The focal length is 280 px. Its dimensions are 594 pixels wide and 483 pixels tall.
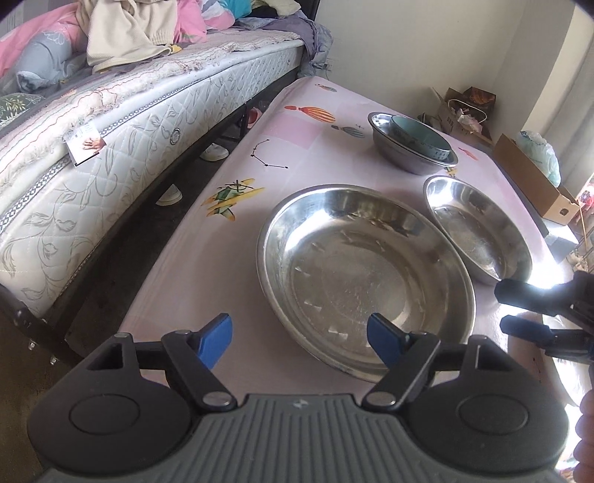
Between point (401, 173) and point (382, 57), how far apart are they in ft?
5.555

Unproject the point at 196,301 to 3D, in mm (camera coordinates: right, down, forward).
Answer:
(-78, 37, 200)

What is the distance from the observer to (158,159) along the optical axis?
1.826 ft

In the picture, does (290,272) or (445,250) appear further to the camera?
(445,250)

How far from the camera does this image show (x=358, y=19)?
4.366 ft

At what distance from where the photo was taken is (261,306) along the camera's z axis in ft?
0.689

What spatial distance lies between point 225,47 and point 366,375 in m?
0.866

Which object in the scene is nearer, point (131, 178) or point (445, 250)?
point (445, 250)

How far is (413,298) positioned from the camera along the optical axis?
0.244 m

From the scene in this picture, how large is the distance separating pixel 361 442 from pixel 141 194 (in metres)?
0.635

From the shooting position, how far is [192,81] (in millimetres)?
542

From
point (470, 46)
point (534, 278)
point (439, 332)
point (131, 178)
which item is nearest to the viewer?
point (439, 332)

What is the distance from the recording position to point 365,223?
28.1 centimetres

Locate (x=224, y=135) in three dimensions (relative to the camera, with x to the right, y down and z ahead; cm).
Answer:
(-34.1, -53.7, 114.6)

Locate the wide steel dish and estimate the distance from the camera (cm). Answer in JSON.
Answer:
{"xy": [366, 275], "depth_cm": 25.0}

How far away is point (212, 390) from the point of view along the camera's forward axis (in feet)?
0.206

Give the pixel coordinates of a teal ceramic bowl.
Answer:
(420, 138)

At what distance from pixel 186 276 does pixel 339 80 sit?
1.978 meters

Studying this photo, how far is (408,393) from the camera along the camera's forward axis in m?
0.062
